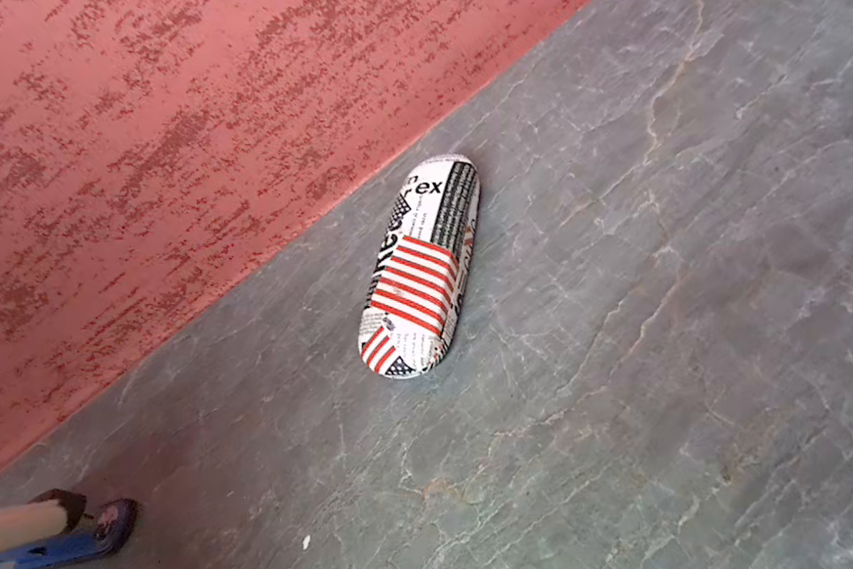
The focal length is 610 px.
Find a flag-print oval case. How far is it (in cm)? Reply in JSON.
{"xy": [421, 265], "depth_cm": 39.7}
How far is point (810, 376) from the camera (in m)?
0.27
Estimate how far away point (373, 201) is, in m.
0.53
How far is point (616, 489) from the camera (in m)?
0.29
